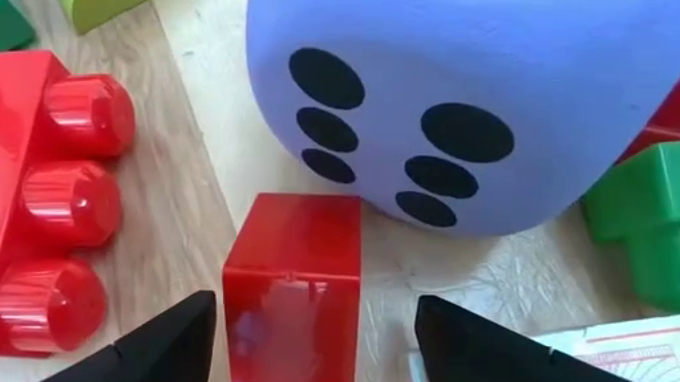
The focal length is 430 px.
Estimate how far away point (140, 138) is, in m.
0.159
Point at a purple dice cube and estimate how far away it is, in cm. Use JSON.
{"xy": [456, 96], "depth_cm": 7.3}
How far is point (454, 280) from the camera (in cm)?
12.7
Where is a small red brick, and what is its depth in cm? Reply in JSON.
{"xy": [290, 304], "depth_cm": 9.9}
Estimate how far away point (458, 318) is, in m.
0.088
